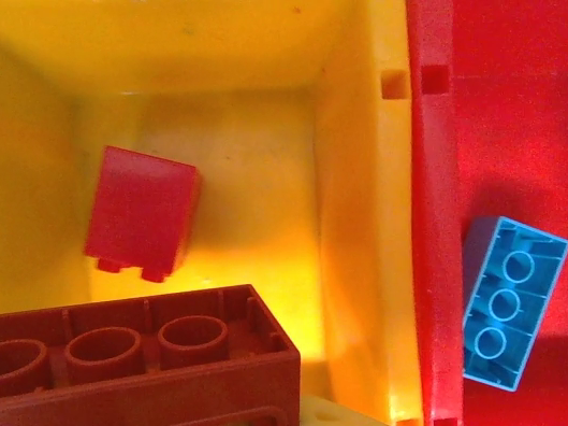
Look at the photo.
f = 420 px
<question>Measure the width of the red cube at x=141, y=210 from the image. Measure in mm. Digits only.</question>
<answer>33</answer>
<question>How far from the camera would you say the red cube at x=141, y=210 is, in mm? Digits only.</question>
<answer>143</answer>
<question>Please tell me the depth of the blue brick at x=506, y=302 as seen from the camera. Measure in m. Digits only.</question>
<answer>0.168</answer>
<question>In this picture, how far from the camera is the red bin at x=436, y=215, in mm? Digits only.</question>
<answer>104</answer>
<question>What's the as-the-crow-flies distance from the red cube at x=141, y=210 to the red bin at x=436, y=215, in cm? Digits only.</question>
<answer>9.4</answer>
